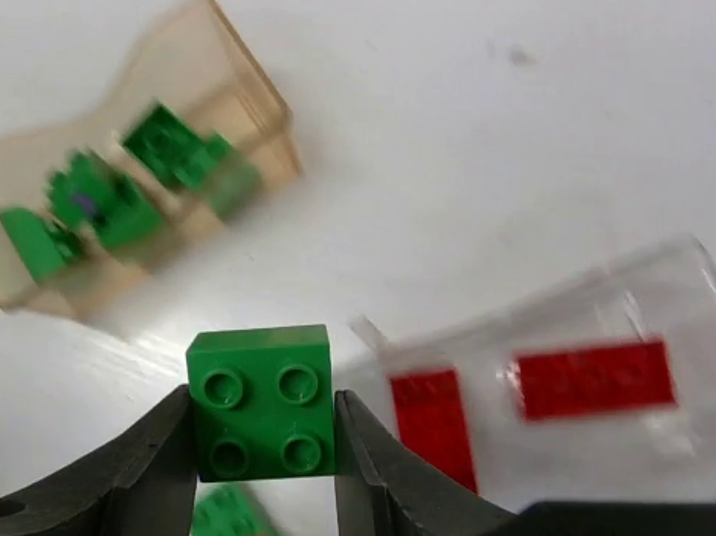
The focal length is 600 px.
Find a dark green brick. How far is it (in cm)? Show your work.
Position in the image: (263, 400)
Opposite edges: (256, 328), (266, 477)
Size in pixels = √((266 − 256)² + (477 − 328)²) = 149 px
Actual size ≈ 3.4 cm
Depth = focal length × actual size ÷ size in pixels = 600 × 3.4 ÷ 149 = 13.7 cm
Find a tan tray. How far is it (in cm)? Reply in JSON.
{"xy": [246, 109], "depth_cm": 33.4}
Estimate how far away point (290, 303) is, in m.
0.317
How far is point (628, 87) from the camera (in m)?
0.303
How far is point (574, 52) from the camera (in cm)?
31.0
